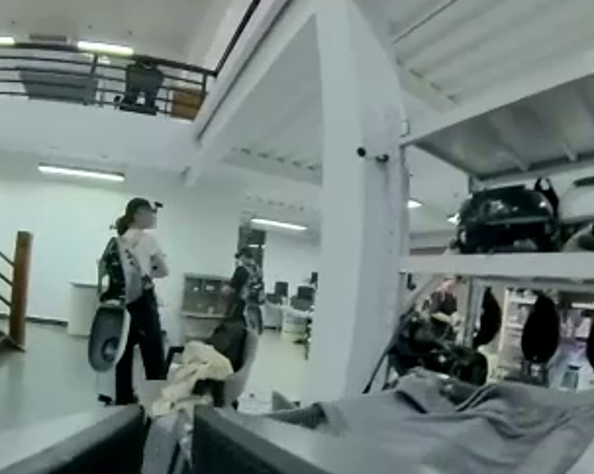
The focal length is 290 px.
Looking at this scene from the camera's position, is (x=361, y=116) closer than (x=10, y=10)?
Yes

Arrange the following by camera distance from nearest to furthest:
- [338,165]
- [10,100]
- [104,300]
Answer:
1. [338,165]
2. [104,300]
3. [10,100]

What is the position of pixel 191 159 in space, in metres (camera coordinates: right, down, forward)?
(-1.321, -1.043, 3.683)

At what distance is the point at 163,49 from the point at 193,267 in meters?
5.060

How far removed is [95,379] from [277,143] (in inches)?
125.86

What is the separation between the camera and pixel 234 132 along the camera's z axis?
8.882 ft

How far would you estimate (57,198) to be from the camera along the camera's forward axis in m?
3.340

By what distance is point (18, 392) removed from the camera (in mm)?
1278

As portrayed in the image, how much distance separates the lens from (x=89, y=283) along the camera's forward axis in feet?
11.337

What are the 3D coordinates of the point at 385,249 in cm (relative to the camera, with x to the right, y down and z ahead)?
(29.8, 4.1, 106.4)

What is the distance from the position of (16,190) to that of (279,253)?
4.733 m

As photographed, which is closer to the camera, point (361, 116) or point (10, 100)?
point (361, 116)

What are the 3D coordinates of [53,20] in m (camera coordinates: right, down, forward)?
(-4.475, -4.821, 4.058)

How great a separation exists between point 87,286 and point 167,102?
2.735 metres

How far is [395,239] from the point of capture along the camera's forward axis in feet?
3.461

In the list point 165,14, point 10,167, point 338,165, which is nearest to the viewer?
point 338,165

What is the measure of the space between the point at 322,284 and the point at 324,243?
0.155 meters

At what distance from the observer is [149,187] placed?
4146 mm

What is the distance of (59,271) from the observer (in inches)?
127.13

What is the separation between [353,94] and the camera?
1131 millimetres

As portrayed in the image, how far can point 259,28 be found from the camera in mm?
1824

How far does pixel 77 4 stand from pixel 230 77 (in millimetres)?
4999

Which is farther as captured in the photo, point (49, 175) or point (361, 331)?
point (49, 175)
